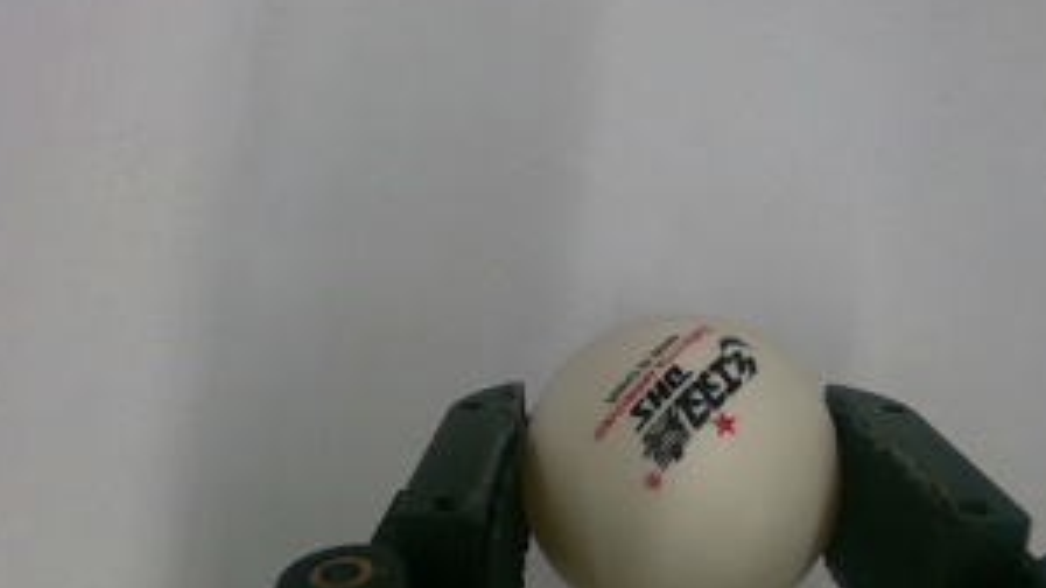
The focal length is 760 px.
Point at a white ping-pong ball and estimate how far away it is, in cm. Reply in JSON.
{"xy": [680, 470], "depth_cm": 7.1}
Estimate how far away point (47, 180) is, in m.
0.150
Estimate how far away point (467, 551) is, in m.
0.070
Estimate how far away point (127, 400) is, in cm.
14.6
